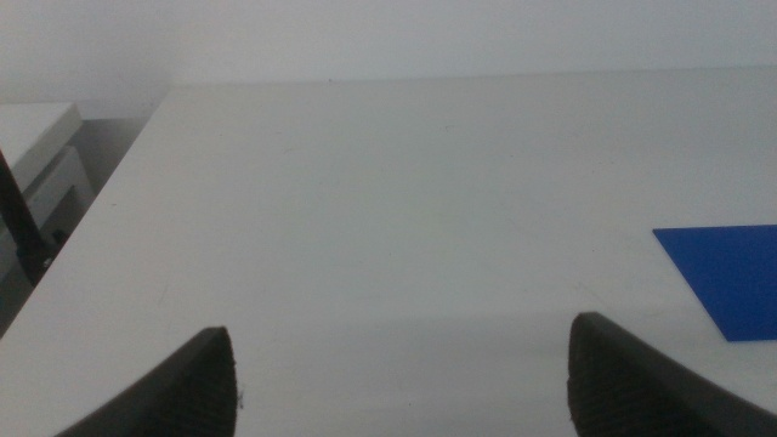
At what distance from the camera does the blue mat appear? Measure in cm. 34.1 cm
